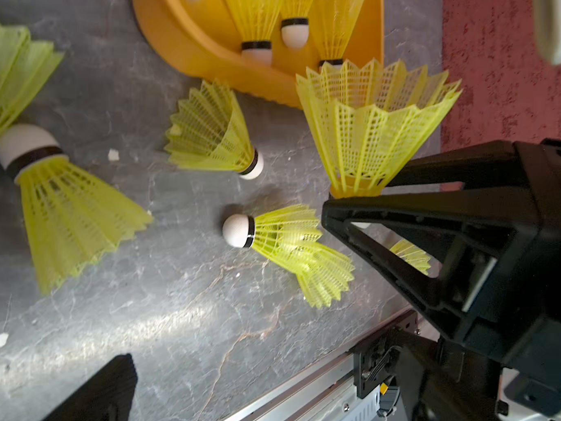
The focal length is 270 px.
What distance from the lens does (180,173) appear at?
0.213 metres

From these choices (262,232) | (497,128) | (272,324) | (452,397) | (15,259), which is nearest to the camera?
(452,397)

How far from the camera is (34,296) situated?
152 mm

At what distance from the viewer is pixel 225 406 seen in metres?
0.246

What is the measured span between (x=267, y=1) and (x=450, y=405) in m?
0.252

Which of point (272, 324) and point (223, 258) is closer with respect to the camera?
point (223, 258)

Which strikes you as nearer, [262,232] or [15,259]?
[15,259]

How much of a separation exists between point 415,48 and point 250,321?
1.756ft

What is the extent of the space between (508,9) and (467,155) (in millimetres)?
687

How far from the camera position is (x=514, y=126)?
1.928 feet

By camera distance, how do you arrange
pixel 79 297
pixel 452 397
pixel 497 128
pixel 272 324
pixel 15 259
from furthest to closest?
1. pixel 497 128
2. pixel 272 324
3. pixel 79 297
4. pixel 15 259
5. pixel 452 397

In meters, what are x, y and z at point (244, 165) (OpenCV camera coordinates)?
(-0.031, -0.035, 0.226)

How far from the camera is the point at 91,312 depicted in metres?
0.173

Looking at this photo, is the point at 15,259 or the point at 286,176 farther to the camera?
the point at 286,176

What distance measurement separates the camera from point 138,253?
192 mm

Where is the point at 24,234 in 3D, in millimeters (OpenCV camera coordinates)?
(-146, 13, 149)

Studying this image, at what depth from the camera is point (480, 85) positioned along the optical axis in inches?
24.60

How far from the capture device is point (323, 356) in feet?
1.134

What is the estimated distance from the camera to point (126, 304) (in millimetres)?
188

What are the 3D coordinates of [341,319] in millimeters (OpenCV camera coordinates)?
(79, 135, 371)

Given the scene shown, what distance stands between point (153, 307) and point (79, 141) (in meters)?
0.117

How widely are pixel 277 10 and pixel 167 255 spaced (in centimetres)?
20.4

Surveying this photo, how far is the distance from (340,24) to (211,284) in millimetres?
270
